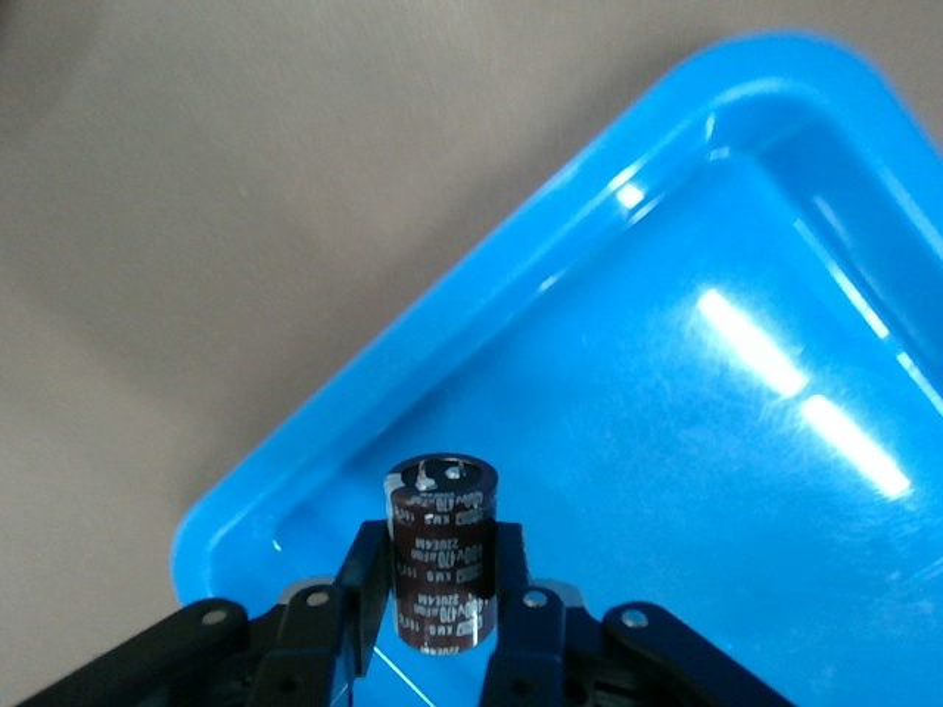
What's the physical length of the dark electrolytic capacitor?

50 mm

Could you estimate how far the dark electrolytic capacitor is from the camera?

139 mm

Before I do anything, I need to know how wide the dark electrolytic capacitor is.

25 mm

